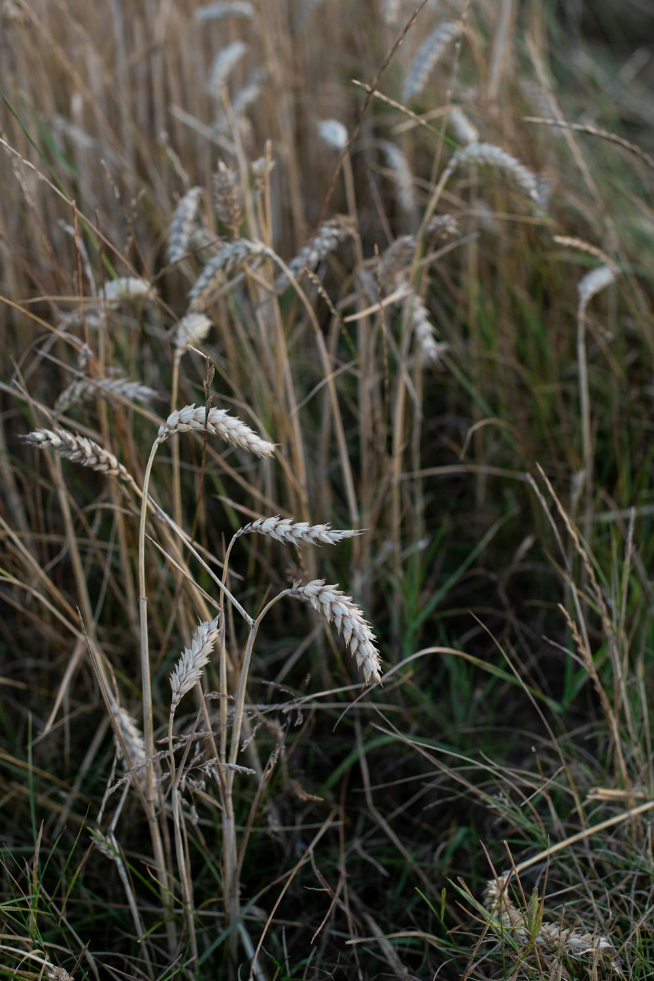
(1) How wide do my fingers need to spread to hold the drooping wheat ear at pixel (544, 929) in inches?
Solution: 0.7 in
(2) Let me check the distance from the drooping wheat ear at pixel (544, 929) to the bent stem at pixel (229, 778).
A) 18.5 in B) 12.2 in C) 28.0 in D) 8.0 in
Solution: D)
